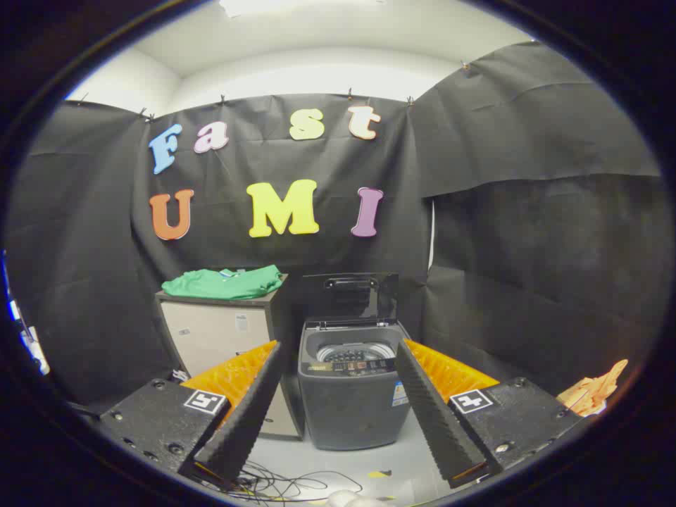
closer one? the spot at 522,217 / the spot at 402,192
Tell me briefly.
Answer: Should be the spot at 522,217.
Could you check which is nearer to the camera, the dark grey top-loading washing machine at 351,401 or the folded green garment at 224,283? Answer in a sentence.
Answer: It looks like the dark grey top-loading washing machine is nearer.
Ranking the spot at 226,172 and the spot at 188,336 by distance from the camera, which comes out farther? Tell me briefly.
Answer: The spot at 226,172, by depth.
the small beige cabinet at 217,334 further than 100 centimetres from cam
Answer: No.
which one closer to camera, the spot at 343,297 or the spot at 236,386? Answer in a sentence.
Answer: The spot at 236,386 is closest.
please estimate depth for the spot at 277,417
[cm] Tell me briefly.
Answer: Somewhere near 61.4 centimetres.
